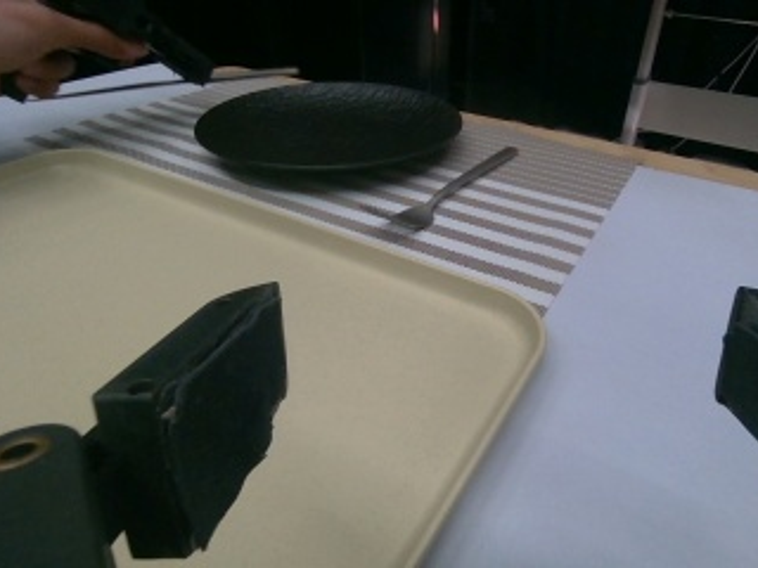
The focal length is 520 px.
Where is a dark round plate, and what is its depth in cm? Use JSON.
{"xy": [311, 124], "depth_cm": 44.2}
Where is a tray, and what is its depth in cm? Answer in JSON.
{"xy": [100, 244], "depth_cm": 28.8}
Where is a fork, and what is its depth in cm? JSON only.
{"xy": [418, 218], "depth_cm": 32.7}
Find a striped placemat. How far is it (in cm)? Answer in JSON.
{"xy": [510, 233], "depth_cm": 32.0}
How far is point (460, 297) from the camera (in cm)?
25.6
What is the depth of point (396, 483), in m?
0.175
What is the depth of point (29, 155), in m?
0.391
